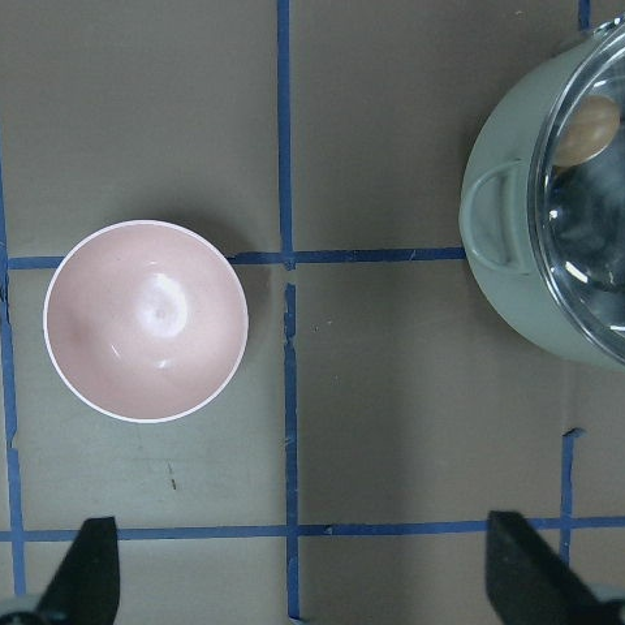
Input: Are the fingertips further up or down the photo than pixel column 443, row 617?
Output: Up.
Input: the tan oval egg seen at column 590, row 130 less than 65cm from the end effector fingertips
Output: Yes.
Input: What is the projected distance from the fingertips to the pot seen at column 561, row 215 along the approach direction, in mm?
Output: 320mm.
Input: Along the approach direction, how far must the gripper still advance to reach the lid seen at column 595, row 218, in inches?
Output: 12.6in.
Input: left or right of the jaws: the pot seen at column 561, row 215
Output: Right.
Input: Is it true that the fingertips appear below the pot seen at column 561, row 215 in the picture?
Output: Yes.
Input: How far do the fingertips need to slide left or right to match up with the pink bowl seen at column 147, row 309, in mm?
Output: Left 101mm.
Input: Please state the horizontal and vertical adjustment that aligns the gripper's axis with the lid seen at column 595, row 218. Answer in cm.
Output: Right 25.0cm and up 9.7cm.
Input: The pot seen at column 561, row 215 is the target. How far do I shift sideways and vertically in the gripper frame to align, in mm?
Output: Right 225mm and up 99mm.
